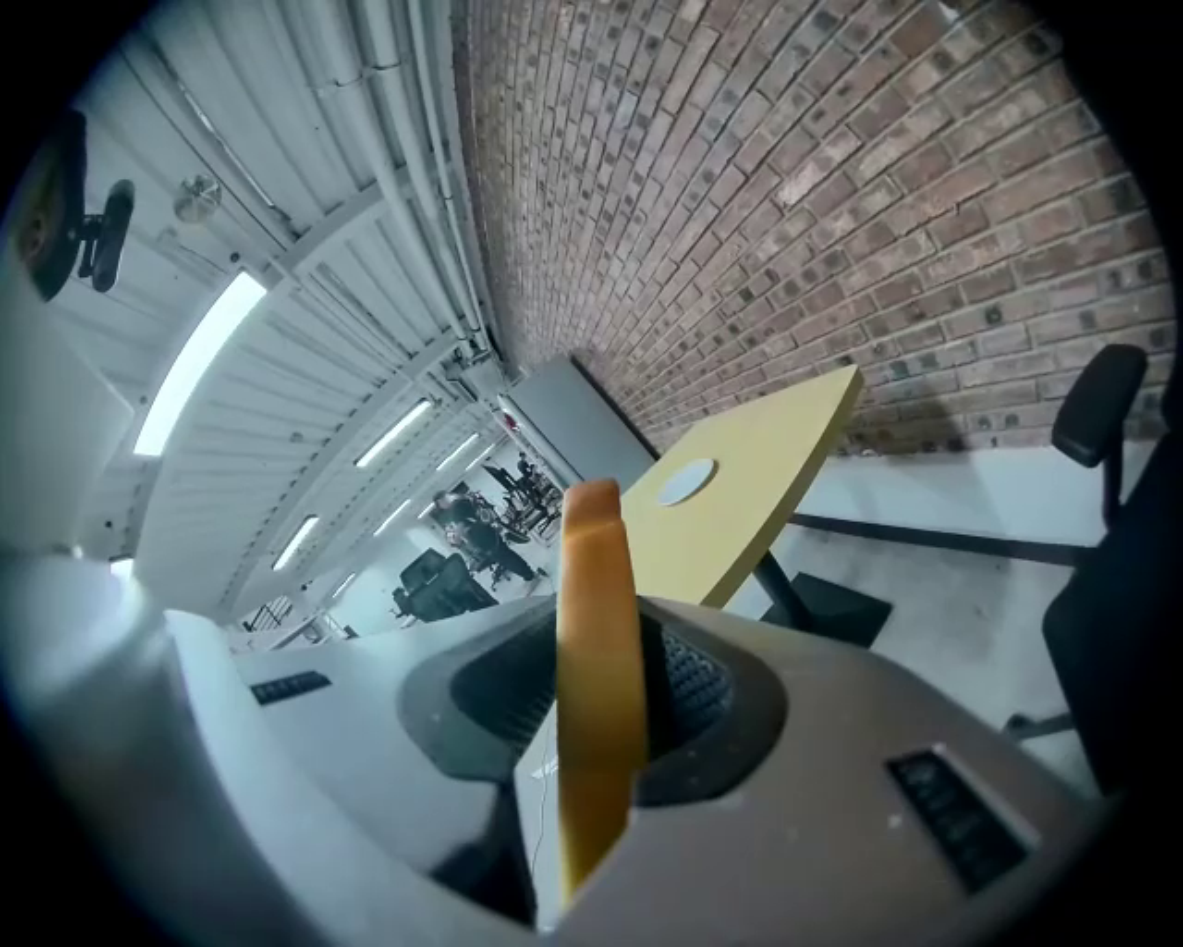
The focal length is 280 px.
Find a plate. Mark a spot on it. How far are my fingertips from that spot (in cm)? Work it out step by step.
Where the fingertips would meet: pixel (575, 599), depth ≈ 10.7 cm
Plate: pixel (684, 483), depth ≈ 60.8 cm
Forward = object depth - fingertip depth = 60.8 - 10.7 = 50.1 cm
Right of the fingertips ≈ 21.3 cm
Down from the fingertips ≈ -1.7 cm
Distance = √(forward² + right² + down²) = √(50.1² + 21.3² + (-1.7)²) = 54.5 cm
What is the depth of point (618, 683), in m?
0.072
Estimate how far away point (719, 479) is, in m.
0.522
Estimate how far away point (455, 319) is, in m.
2.342
